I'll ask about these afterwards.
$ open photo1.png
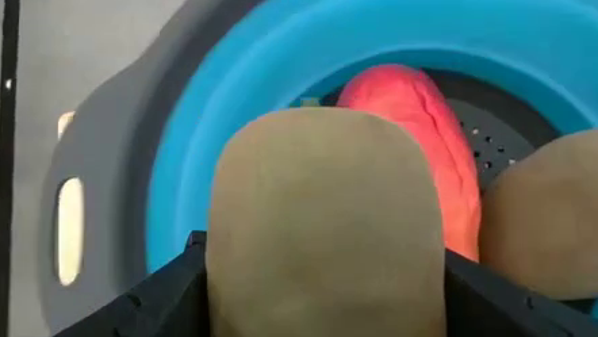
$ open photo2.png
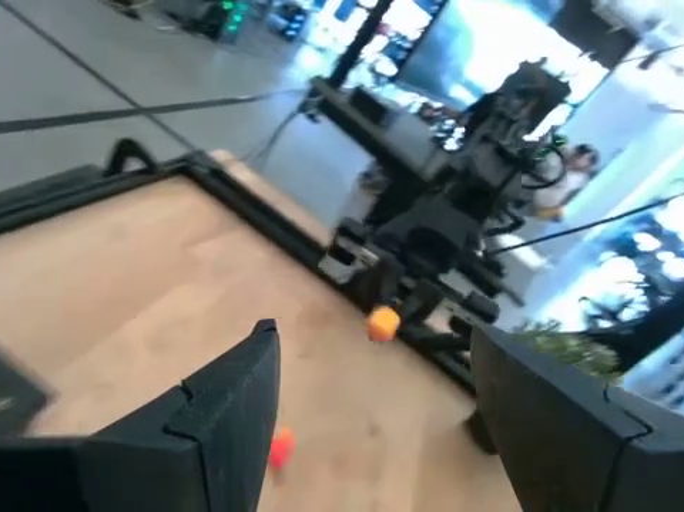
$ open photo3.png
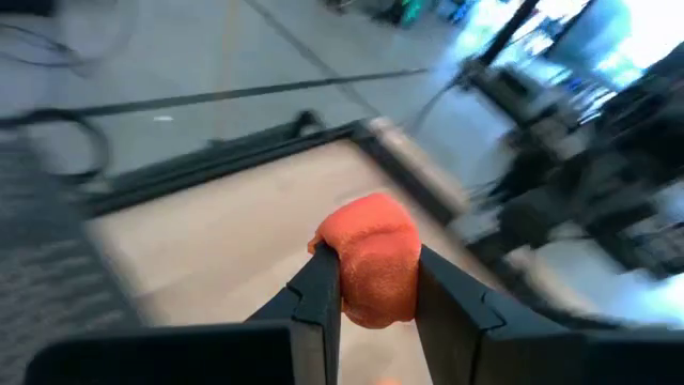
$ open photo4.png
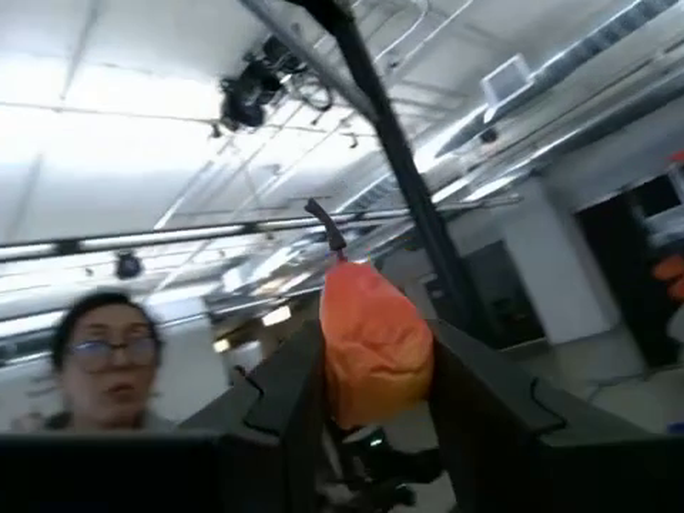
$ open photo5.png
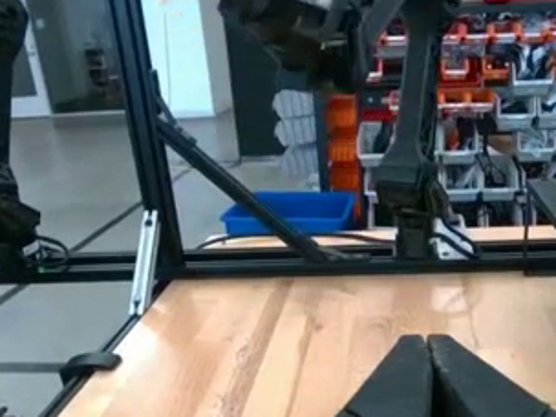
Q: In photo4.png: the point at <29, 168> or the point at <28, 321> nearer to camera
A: point at <29, 168>
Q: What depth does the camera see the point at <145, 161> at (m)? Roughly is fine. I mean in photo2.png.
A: 0.69
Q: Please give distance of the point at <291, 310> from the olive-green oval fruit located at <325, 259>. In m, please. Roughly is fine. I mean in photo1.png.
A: 0.01
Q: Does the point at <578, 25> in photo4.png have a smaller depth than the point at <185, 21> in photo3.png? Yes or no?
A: No.
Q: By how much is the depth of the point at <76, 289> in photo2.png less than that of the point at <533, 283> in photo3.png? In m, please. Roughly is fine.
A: 0.18
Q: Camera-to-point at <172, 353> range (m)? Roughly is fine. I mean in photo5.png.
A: 0.68
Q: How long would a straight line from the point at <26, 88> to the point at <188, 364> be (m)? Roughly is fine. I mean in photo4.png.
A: 2.76
